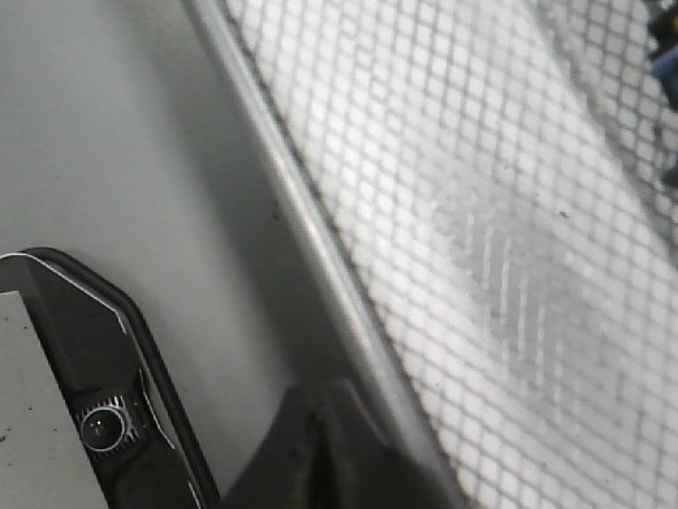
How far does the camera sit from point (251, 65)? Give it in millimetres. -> ~209 millimetres.
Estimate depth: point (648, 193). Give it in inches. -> ~8.2 inches.
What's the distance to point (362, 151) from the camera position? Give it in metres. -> ~0.206 metres.
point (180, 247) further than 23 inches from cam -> Yep.
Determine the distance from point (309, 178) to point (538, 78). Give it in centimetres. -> ~8.1 centimetres.
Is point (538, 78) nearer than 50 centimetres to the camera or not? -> Yep.
